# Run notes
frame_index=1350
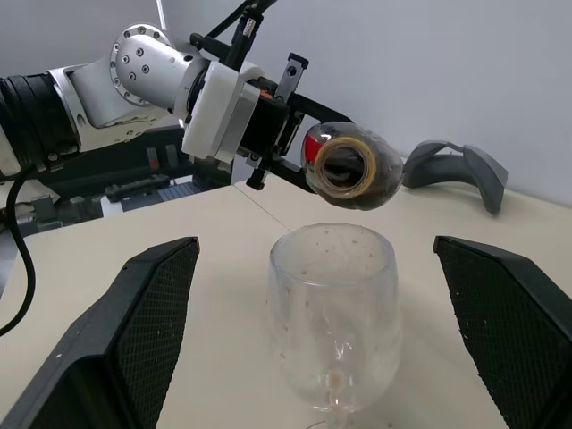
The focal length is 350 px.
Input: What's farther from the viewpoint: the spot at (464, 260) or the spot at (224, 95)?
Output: The spot at (224, 95)
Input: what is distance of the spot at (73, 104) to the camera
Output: 251mm
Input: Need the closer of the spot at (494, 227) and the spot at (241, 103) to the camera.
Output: The spot at (241, 103)
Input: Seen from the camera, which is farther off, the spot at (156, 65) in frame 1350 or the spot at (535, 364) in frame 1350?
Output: The spot at (156, 65) in frame 1350
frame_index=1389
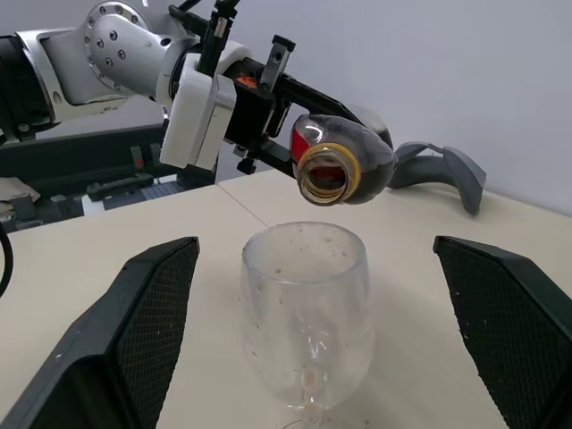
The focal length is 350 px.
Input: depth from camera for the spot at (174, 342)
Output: 80mm
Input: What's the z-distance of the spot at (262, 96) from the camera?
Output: 218mm
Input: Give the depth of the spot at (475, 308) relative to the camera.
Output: 82mm
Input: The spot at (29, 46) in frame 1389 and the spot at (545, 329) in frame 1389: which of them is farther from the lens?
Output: The spot at (29, 46) in frame 1389
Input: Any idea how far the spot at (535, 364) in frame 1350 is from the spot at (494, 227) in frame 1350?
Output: 530mm
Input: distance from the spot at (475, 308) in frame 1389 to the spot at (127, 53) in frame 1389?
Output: 247mm
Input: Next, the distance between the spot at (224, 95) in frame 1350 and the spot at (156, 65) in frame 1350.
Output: 73mm
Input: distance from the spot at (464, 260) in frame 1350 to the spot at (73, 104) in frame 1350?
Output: 266mm
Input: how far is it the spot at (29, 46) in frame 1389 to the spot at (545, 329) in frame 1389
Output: 314mm
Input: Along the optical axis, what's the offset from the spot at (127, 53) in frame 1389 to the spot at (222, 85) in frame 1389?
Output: -40mm
